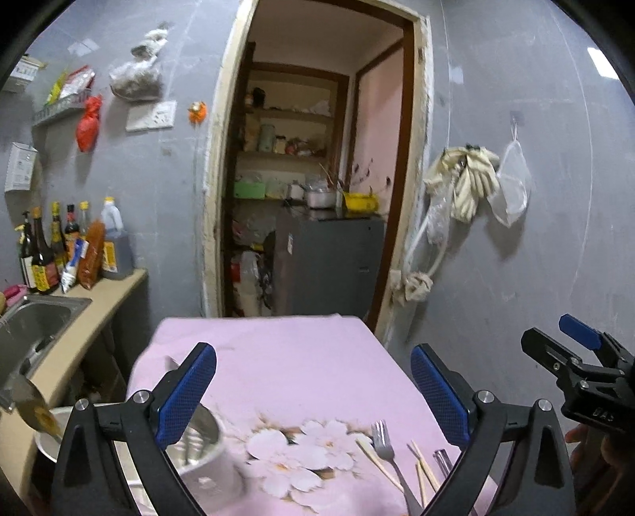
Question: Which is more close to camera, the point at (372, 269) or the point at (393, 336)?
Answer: the point at (393, 336)

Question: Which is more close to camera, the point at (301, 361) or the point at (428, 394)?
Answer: the point at (428, 394)

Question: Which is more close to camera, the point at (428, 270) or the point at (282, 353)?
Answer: the point at (282, 353)

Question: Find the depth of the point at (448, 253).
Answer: 819mm

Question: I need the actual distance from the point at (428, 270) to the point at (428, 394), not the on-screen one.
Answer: 891mm

